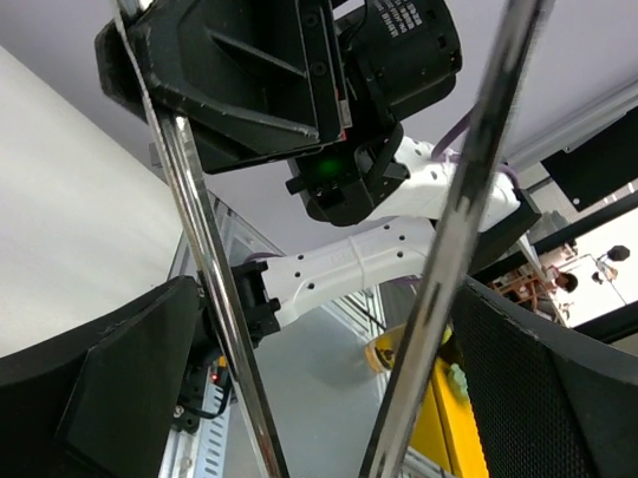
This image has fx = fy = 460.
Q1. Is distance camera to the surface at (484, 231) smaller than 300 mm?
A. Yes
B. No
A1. B.

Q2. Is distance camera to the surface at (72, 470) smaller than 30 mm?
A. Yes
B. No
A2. B.

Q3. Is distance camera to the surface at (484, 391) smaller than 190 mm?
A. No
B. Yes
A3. B.

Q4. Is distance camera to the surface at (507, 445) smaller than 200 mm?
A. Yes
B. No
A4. A.

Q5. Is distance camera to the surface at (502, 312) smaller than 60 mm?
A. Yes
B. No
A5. B.

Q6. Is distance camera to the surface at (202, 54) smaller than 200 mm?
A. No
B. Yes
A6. B.

